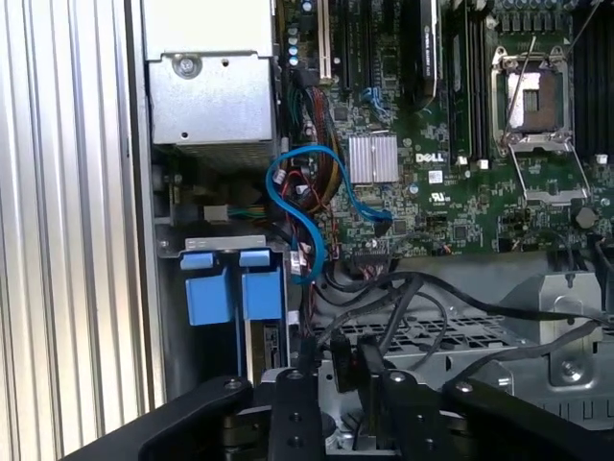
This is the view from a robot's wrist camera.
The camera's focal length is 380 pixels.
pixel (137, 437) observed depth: 8 centimetres.
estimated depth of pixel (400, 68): 35 centimetres.
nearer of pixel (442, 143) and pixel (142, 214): Pixel (142, 214).
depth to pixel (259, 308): 21 centimetres.
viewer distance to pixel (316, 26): 33 centimetres.
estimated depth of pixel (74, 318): 35 centimetres.
